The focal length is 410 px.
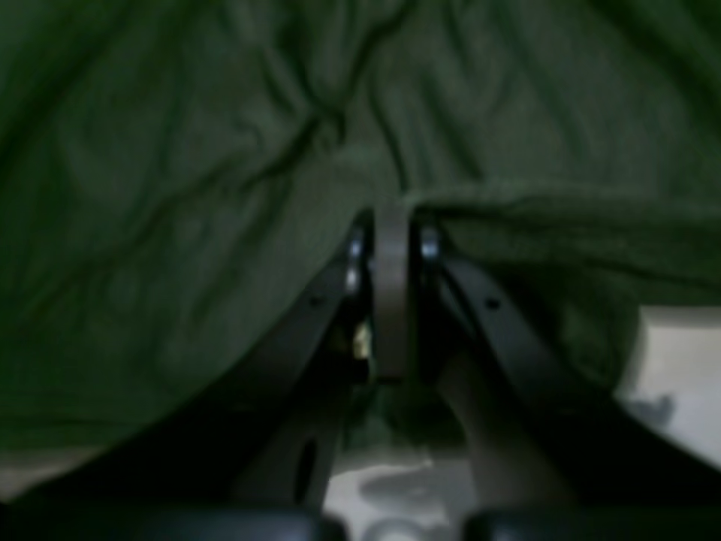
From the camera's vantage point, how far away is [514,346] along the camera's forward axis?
6.7 cm

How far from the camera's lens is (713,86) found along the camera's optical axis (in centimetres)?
16.1

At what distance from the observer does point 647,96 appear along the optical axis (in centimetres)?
17.1

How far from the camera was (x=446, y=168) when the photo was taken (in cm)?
19.9

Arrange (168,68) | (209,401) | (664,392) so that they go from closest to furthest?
(209,401)
(664,392)
(168,68)

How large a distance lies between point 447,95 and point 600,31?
7.2 cm

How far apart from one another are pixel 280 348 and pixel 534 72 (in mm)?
180

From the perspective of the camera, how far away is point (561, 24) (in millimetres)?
176

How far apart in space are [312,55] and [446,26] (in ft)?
0.224

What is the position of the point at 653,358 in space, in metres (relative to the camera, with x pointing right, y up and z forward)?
(0.136, -0.040, 0.177)

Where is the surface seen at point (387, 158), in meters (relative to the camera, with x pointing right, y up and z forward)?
(0.015, 0.057, 0.209)

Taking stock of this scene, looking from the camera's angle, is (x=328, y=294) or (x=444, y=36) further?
(x=444, y=36)

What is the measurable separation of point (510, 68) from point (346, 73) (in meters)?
0.080

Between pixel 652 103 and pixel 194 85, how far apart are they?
231 millimetres

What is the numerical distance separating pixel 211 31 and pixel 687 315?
0.903ft

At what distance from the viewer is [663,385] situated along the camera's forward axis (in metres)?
0.181

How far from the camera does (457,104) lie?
0.648ft

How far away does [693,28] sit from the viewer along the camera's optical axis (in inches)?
6.28

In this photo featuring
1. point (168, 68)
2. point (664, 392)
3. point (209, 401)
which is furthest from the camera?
point (168, 68)

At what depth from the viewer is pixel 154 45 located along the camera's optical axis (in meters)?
0.241

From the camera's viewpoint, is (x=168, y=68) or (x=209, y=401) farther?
(x=168, y=68)

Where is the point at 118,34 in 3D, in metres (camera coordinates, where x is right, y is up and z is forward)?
(-0.136, 0.134, 0.247)
